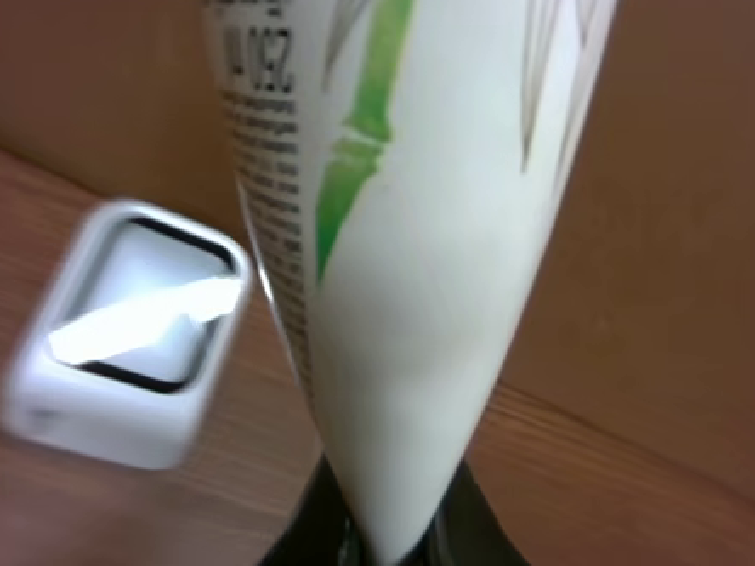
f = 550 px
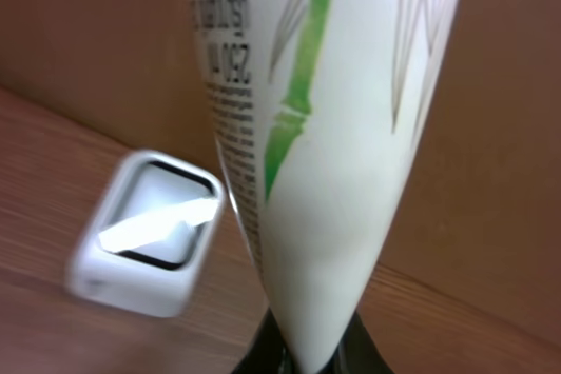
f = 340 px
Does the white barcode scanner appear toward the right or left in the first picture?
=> Left
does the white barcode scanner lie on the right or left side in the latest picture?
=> Left
